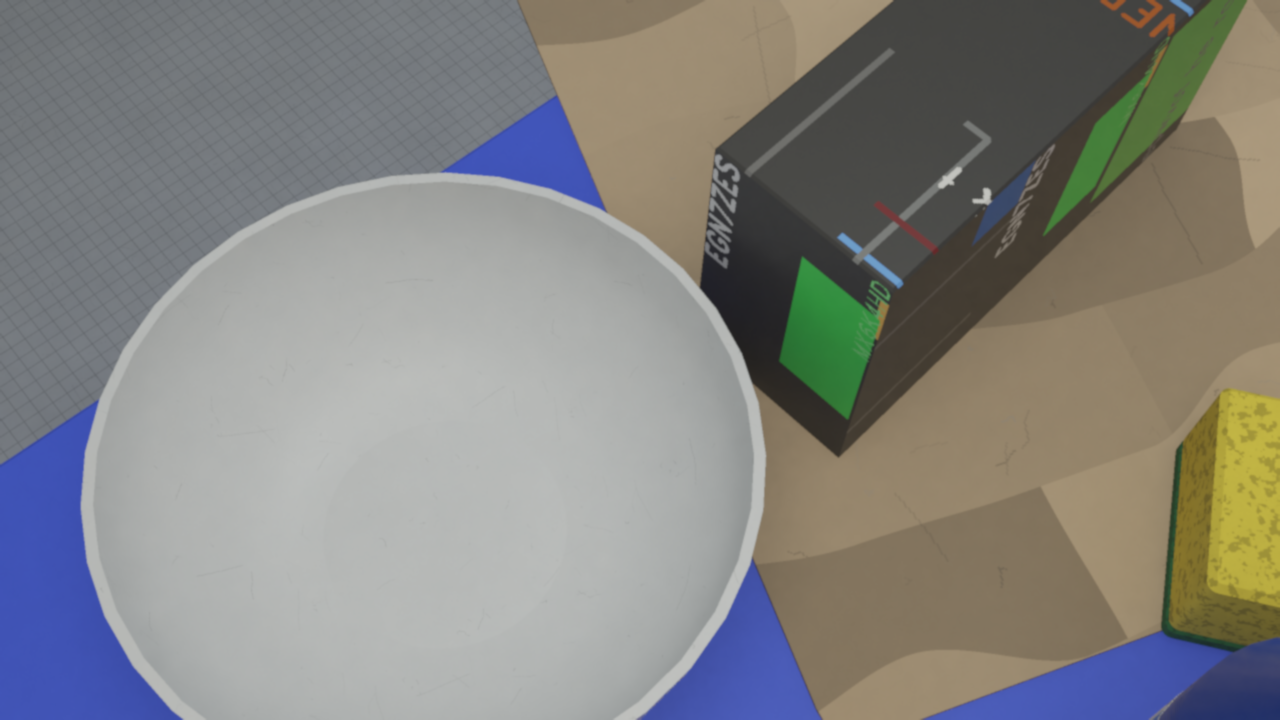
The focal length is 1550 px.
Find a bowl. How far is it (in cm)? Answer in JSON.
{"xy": [424, 465], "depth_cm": 45.6}
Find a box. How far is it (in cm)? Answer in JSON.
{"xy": [932, 183], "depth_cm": 39.0}
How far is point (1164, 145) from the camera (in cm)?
51.9
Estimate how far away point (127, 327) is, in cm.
123.9
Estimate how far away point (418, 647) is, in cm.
43.0
